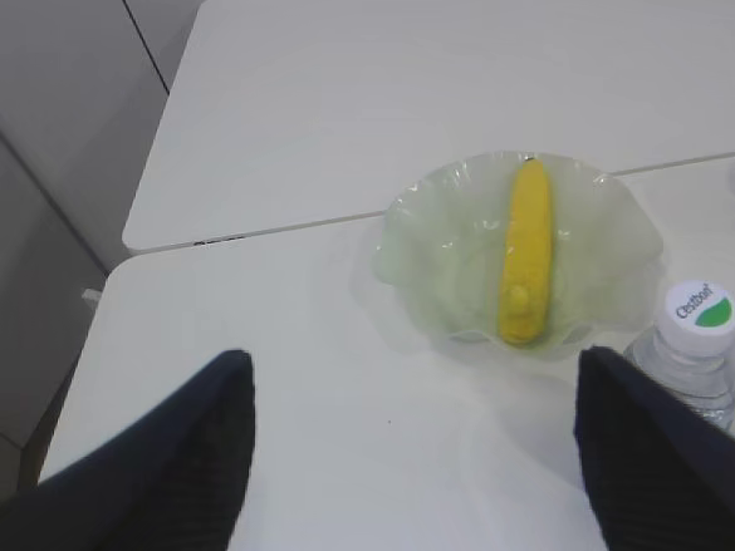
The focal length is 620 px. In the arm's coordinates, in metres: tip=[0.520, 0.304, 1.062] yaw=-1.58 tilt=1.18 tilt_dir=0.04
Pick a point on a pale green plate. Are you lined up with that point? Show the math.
Pale green plate: pixel (440, 252)
Going straight down, the gripper lands: below the image
Gap right in the image ~ -0.002 m
Gap up in the image ~ 0.314 m
Image right, in the arm's axes = (cos(yaw), sin(yaw)) = (cos(-1.58), sin(-1.58)) = (-0.009, -1.000)
Image up, in the arm's axes = (-sin(yaw), cos(yaw)) = (1.000, -0.009)
Move = gap right * image right + gap up * image up = -0.002 * (-0.009, -1.000) + 0.314 * (1.000, -0.009) = (0.314, -0.001) m
New position = tip + move = (0.520, 0.304) + (0.314, -0.001) = (0.834, 0.303) m
Length of the move = sqrt(0.314**2 + (-0.001)**2) = 0.314 m
Lined up (within 0.02 m)? 0.314 >= 0.02, so no
